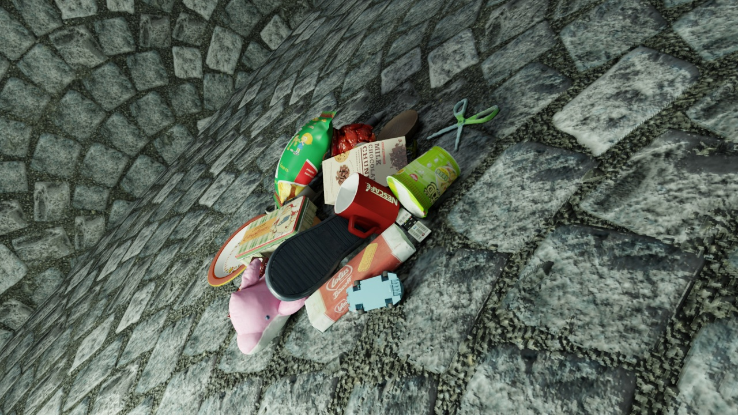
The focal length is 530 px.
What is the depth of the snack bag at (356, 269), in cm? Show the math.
Endpoints: (309, 321), (406, 234)
Real size ≈ 22.9 cm
Size in the image = √((406 - 309)² + (321 - 234)²) = 130 px
Depth = focal length · real size / size in the image = 530 · 22.9 / 130 = 93.4 cm
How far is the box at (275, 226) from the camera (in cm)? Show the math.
Endpoints: (235, 256), (312, 202)
Real size ≈ 21.5 cm
Size in the image = √((312 - 235)² + (256 - 202)²) = 94 px
Depth = focal length · real size / size in the image = 530 · 21.5 / 94 = 121.2 cm
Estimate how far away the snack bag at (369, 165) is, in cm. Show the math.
Endpoints: (323, 183), (406, 154)
Real size ≈ 18.2 cm
Size in the image = √((406 - 323)² + (183 - 154)²) = 88 px
Depth = focal length · real size / size in the image = 530 · 18.2 / 88 = 109.6 cm
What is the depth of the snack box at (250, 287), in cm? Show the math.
Endpoints: (253, 258), (253, 321)
Real size ≈ 13.5 cm
Size in the image = 321 - 258 = 63 px
Depth = focal length · real size / size in the image = 530 · 13.5 / 63 = 113.6 cm
